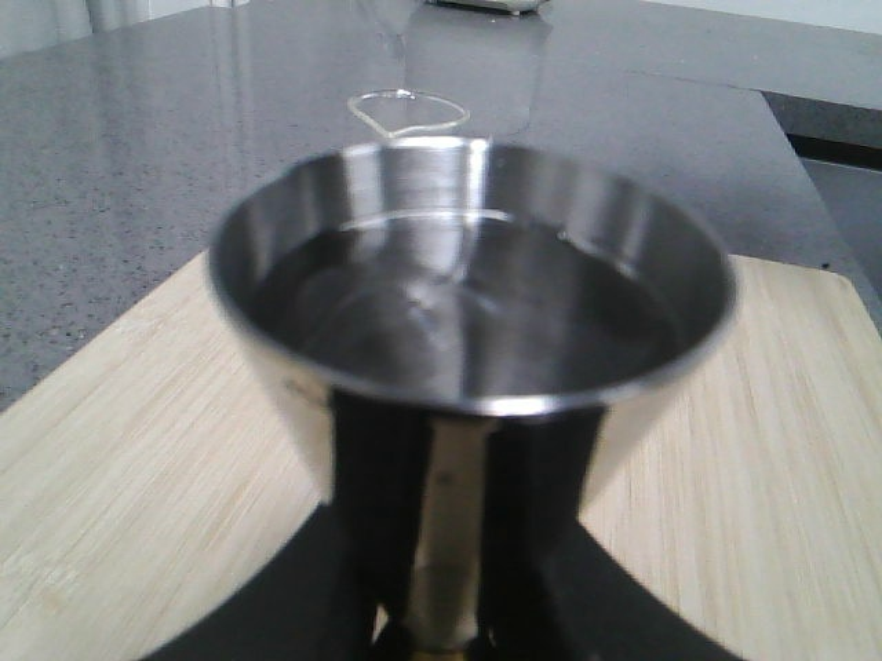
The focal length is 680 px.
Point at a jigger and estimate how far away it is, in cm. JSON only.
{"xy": [470, 317], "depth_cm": 9.8}
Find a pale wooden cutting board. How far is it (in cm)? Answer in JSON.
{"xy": [155, 482], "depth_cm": 18.4}
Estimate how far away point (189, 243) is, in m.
0.33
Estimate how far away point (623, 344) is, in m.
0.09
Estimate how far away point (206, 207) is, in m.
0.36
